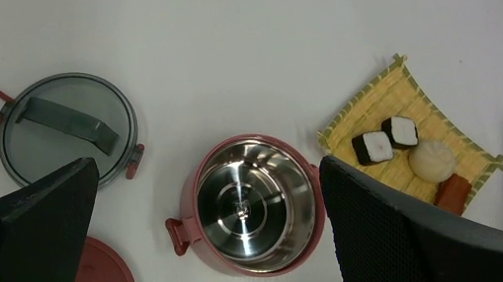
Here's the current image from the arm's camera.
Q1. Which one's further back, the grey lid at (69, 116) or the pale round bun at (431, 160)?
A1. The pale round bun lies farther out.

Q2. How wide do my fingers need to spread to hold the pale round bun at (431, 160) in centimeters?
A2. About 5.4 centimetres, judging by the image.

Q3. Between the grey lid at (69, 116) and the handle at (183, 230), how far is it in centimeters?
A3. That's roughly 16.1 centimetres.

